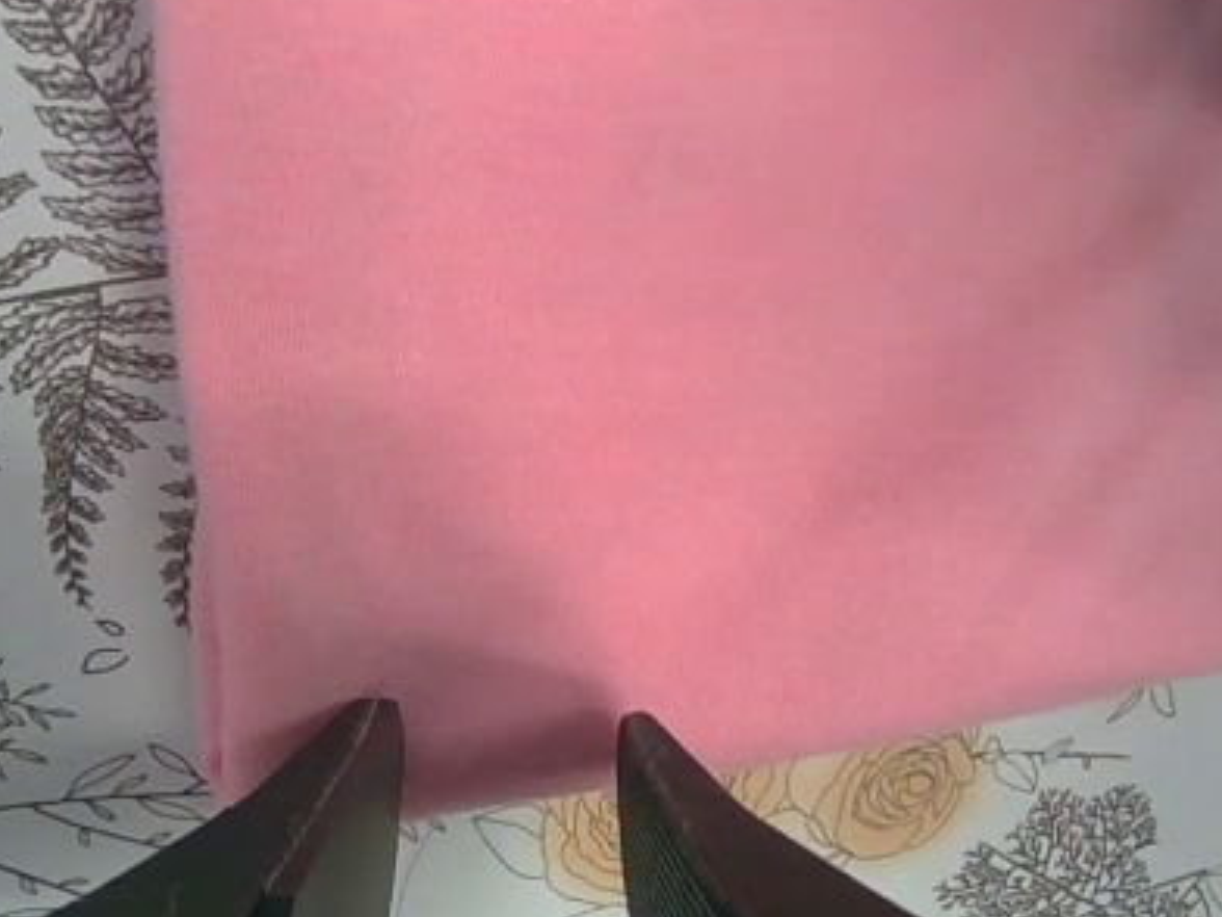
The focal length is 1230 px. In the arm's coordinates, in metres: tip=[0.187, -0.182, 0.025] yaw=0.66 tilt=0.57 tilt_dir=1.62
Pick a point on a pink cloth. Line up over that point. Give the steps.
Pink cloth: pixel (793, 288)
Spot straight below the gripper: (484, 717)
Offset right in the picture ≈ 0.037 m
Offset up in the picture ≈ 0.051 m
Picture right, in the arm's axes = (cos(yaw), sin(yaw)) = (cos(0.66), sin(0.66)) = (0.790, 0.613)
Picture up, in the arm's axes = (-sin(yaw), cos(yaw)) = (-0.613, 0.790)
Move = offset right × picture right + offset up × picture up = 0.037 × (0.790, 0.613) + 0.051 × (-0.613, 0.790) = (-0.002, 0.063) m
New position = tip + move = (0.187, -0.182) + (-0.002, 0.063) = (0.185, -0.119) m
Distance to move = √((-0.002)² + 0.063²) = 0.063 m
Already lined up (within 0.02 m)? 0.063 ≥ 0.02, so no
